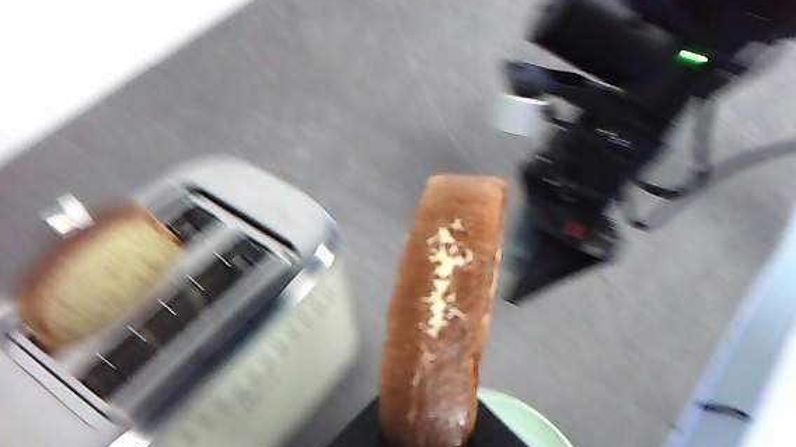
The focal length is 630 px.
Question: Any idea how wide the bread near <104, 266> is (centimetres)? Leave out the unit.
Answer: 5.8

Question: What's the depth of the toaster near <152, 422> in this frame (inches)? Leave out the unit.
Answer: 15.0

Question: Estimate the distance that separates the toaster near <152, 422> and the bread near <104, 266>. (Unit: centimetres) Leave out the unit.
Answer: 10.7

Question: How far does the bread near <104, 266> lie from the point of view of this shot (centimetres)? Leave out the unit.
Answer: 41.1

